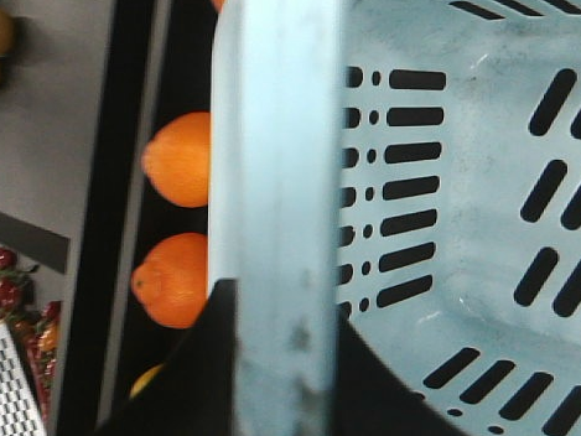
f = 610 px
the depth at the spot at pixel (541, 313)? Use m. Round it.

Its depth is about 0.30 meters.

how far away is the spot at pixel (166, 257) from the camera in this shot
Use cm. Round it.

Roughly 60 centimeters from the viewpoint.

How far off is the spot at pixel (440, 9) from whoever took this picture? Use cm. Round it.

The spot at pixel (440, 9) sits about 25 centimeters away.

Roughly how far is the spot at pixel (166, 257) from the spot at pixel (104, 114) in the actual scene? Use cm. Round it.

I get 20 centimeters.

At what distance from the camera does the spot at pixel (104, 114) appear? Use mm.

The depth is 684 millimeters.

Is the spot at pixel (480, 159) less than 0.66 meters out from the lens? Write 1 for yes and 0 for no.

1

